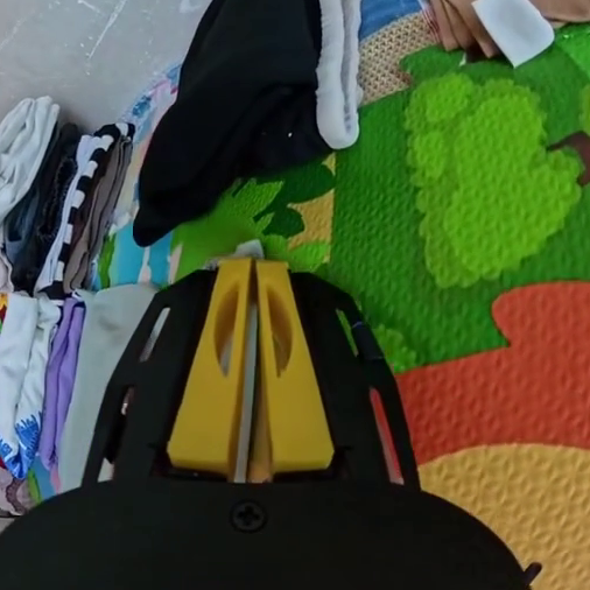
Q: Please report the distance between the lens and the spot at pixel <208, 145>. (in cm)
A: 22.0
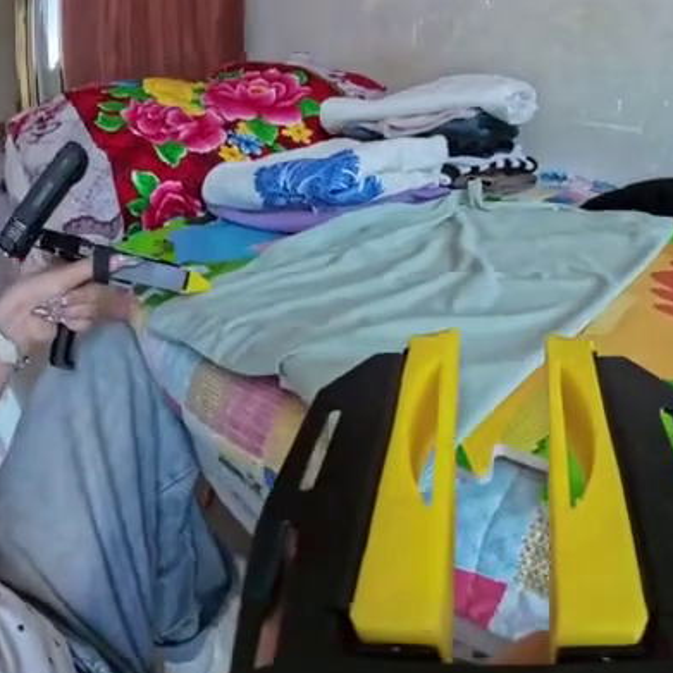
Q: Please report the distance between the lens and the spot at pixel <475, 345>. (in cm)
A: 44.6
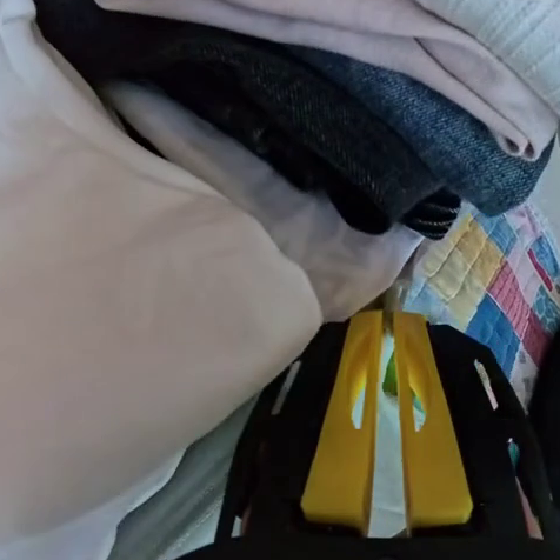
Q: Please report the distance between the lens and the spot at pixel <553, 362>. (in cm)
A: 35.9
